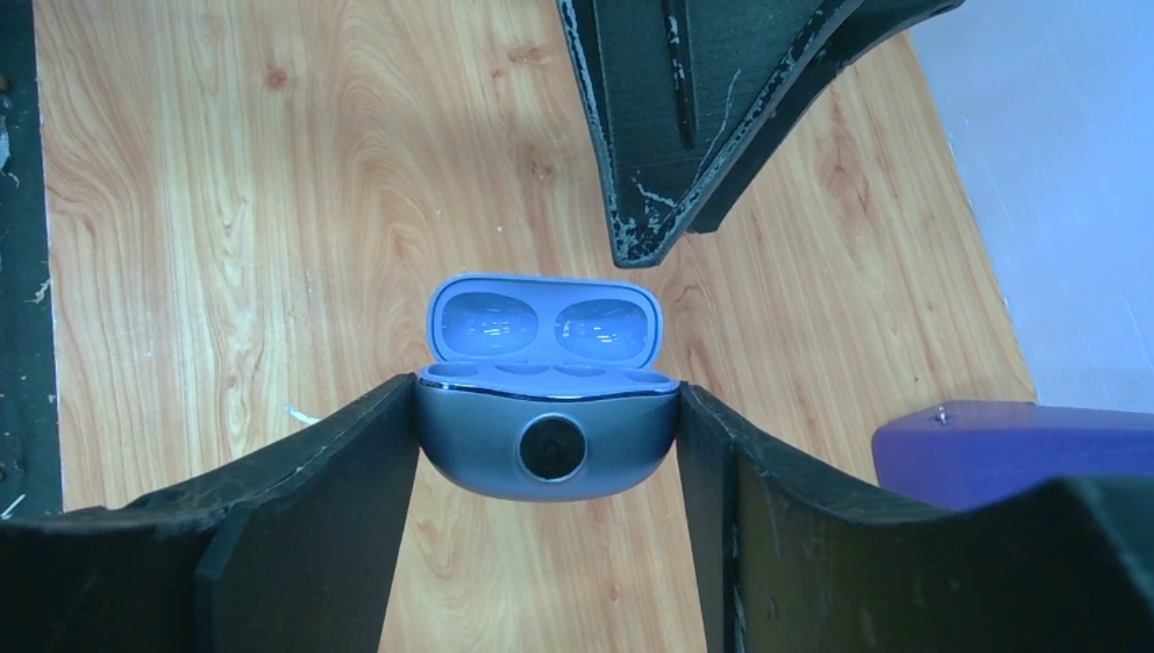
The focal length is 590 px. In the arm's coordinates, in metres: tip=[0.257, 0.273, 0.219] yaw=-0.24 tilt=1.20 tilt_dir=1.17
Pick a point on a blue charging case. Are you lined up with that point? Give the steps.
Blue charging case: at (546, 407)
Spot straight below the gripper: (547, 393)
Error right in the picture ≈ -0.008 m
Error up in the picture ≈ -0.007 m
Picture right, in the arm's axes = (cos(yaw), sin(yaw)) = (cos(-0.24), sin(-0.24)) = (0.971, -0.238)
Picture up, in the arm's axes = (-sin(yaw), cos(yaw)) = (0.238, 0.971)
Move = error right · picture right + error up · picture up = -0.008 · (0.971, -0.238) + (-0.007) · (0.238, 0.971) = (-0.009, -0.005) m
New position = tip + move = (0.257, 0.273) + (-0.009, -0.005) = (0.248, 0.268) m
Length of the move = √((-0.009)² + (-0.005)²) = 0.010 m
Lined up (within 0.02 m)? 0.010 < 0.02, so yes
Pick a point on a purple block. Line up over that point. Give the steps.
Purple block: at (968, 452)
Spot straight below the gripper: (547, 393)
Error right in the picture ≈ 0.339 m
Error up in the picture ≈ 0.000 m
Picture right, in the arm's axes = (cos(yaw), sin(yaw)) = (cos(-0.24), sin(-0.24)) = (0.971, -0.238)
Picture up, in the arm's axes = (-sin(yaw), cos(yaw)) = (0.238, 0.971)
Move = error right · picture right + error up · picture up = 0.339 · (0.971, -0.238) + 0.000 · (0.238, 0.971) = (0.329, -0.081) m
New position = tip + move = (0.257, 0.273) + (0.329, -0.081) = (0.586, 0.192) m
Length of the move = √(0.329² + (-0.081)²) = 0.339 m
Lined up before the move (within 0.02 m)? 0.339 ≥ 0.02, so no
